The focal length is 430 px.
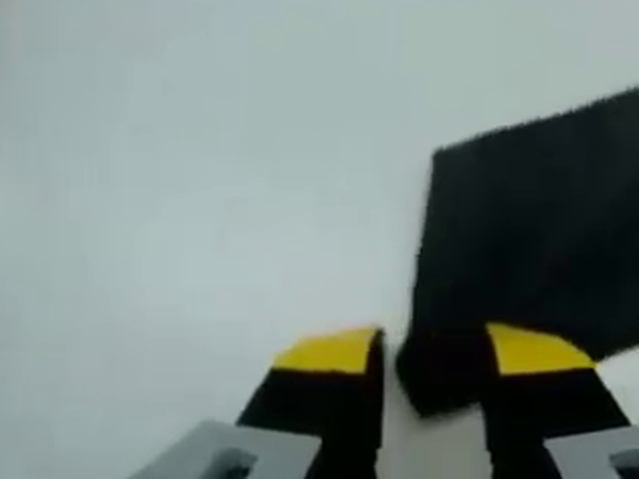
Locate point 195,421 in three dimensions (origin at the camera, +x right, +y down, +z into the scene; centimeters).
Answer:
(-4.6, 6.5, 13.9)

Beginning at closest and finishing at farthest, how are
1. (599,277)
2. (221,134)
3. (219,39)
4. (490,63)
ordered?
(599,277), (490,63), (221,134), (219,39)

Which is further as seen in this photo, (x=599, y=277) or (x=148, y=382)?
(x=148, y=382)

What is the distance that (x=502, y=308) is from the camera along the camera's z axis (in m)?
0.128

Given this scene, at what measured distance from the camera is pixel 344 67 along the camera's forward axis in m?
0.197

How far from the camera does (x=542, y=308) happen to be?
12.4 cm

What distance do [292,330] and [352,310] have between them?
22 millimetres

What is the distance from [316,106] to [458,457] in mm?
153

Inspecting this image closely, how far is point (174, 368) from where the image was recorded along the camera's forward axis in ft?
0.492

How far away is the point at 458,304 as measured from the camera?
0.132 m

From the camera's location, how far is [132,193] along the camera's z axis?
19.7 centimetres

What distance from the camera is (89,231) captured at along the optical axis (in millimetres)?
195

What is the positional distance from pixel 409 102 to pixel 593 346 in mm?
123

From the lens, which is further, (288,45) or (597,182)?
(288,45)

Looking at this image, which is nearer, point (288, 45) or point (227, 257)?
point (227, 257)

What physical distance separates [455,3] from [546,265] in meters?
0.156

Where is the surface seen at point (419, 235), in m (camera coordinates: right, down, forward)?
(0.035, -0.001, 0.147)

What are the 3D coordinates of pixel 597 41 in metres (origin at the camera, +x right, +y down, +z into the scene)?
(0.134, -0.094, 0.161)

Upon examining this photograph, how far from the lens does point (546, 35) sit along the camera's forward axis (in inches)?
6.77

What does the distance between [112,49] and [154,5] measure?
55mm

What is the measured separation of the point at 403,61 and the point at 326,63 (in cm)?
3.9

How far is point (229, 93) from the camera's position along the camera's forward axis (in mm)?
211

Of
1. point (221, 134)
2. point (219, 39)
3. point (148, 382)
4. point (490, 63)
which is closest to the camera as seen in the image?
point (148, 382)
